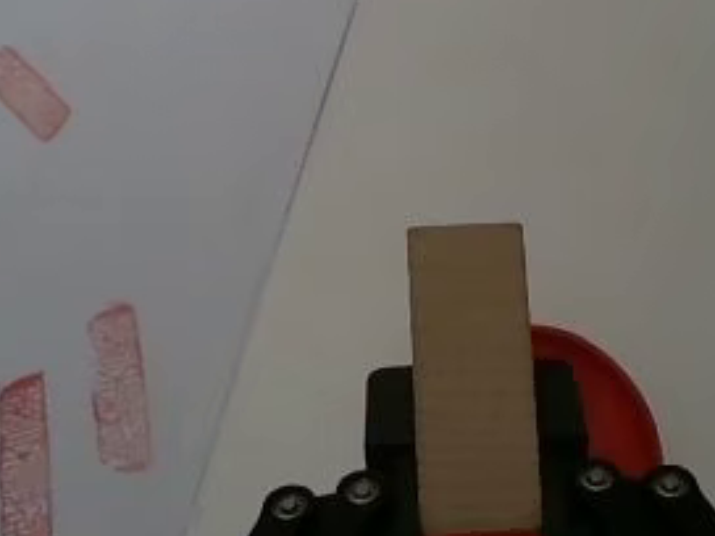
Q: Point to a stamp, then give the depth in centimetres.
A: <469, 382>, 16.0 cm
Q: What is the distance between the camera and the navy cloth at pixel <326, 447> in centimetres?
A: can't see any navy cloth
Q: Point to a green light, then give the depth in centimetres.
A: not found
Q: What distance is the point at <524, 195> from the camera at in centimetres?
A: 27.3 cm
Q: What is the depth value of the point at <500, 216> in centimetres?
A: 27.2 cm
